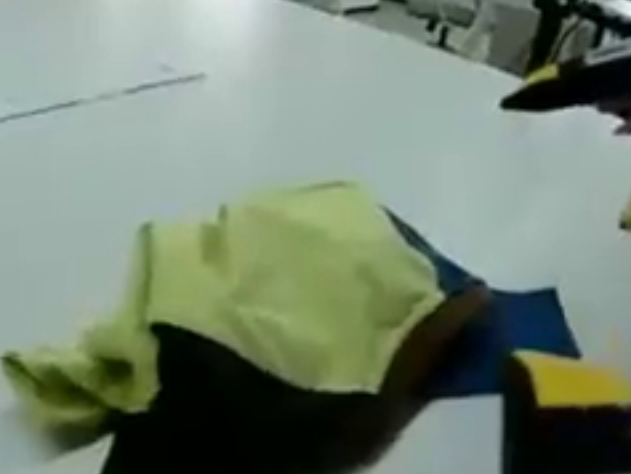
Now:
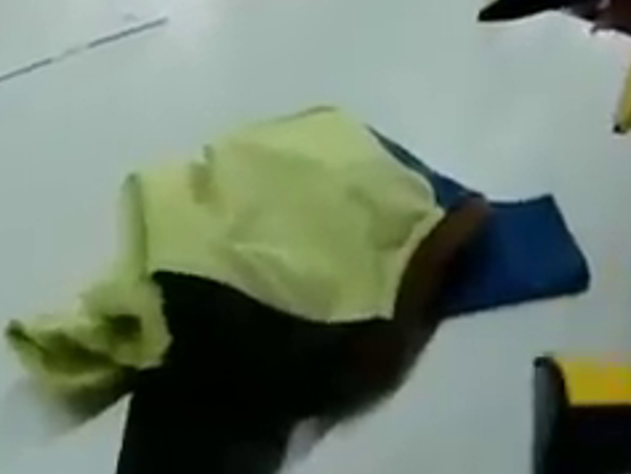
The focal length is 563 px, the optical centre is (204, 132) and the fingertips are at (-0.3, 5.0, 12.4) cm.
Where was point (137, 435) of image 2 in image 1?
out of view
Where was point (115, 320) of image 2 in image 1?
[109, 363]
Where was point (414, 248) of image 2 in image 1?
[409, 329]
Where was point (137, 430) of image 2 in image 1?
[115, 469]
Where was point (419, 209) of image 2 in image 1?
[420, 291]
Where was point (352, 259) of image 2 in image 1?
[349, 333]
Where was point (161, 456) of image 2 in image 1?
out of view
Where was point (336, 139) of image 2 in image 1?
[350, 215]
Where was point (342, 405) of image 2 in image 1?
[319, 471]
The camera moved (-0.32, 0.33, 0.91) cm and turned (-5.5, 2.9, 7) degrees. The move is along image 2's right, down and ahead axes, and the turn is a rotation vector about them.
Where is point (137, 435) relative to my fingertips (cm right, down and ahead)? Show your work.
Match in image 1: out of view, so can't triangulate
Depth ≈ 21.3 cm
Right of the camera ≈ -2.9 cm
Down from the camera ≈ 12.9 cm
Offset = (right, down, depth) − fingertips = (-2.9, 12.9, 21.3) − (-0.3, 5.0, 12.4) = (-2.6, 7.9, 8.9) cm
If I closed now, would that point be between the fingertips? no
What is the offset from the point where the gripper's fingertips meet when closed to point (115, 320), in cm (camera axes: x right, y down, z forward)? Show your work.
Match in image 1: (109, 363)
Lens distortion: too large to triangulate
Depth ≈ 23.9 cm
Right of the camera ≈ -4.0 cm
Down from the camera ≈ 8.4 cm
Offset = (right, down, depth) − fingertips = (-4.0, 8.4, 23.9) − (-0.3, 5.0, 12.4) = (-3.7, 3.4, 11.5) cm
If I closed now, would that point be between the fingertips? no
